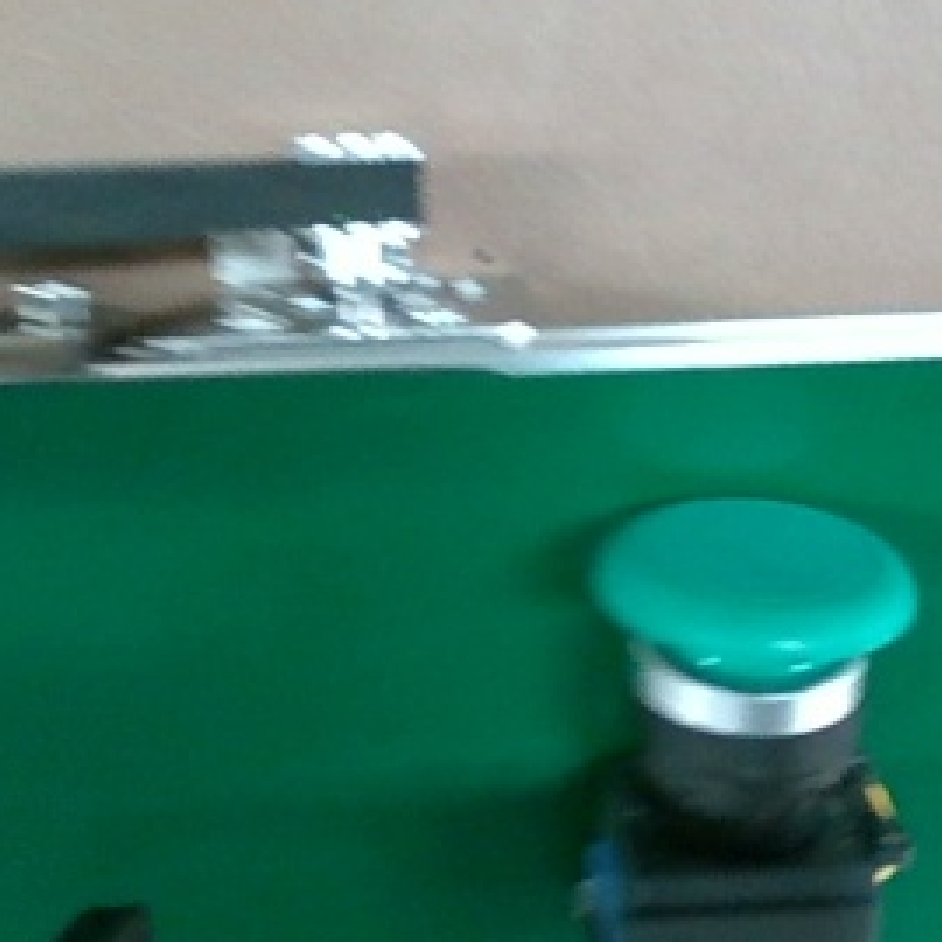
Figure out the length of the green-capped button. In centimeters, please. Roughly is fine. Leave out the unit.

4

Would a ruler show the green-capped button as wider than 5 centimeters? (yes/no)

no

